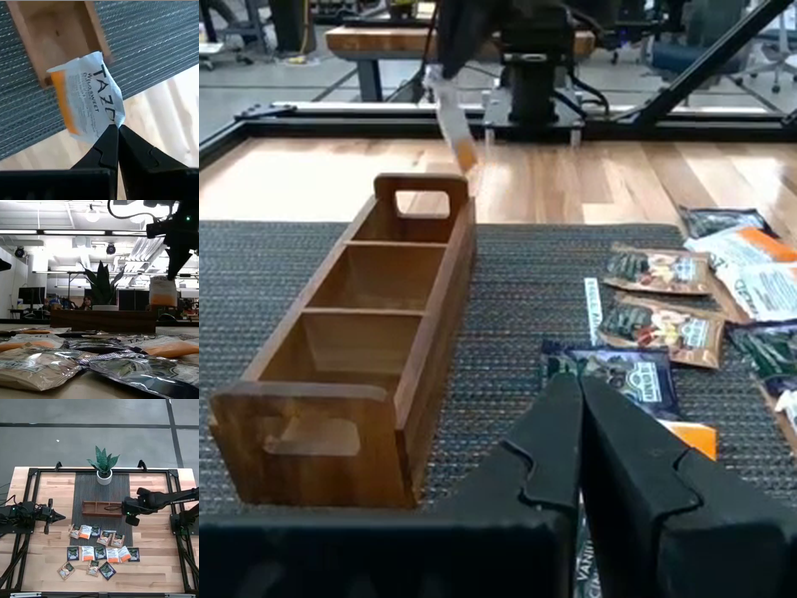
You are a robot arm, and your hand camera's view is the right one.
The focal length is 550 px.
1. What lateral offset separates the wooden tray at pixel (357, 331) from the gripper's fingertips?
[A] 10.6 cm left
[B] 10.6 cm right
A
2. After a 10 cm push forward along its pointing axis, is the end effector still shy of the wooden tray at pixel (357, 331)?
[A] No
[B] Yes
B
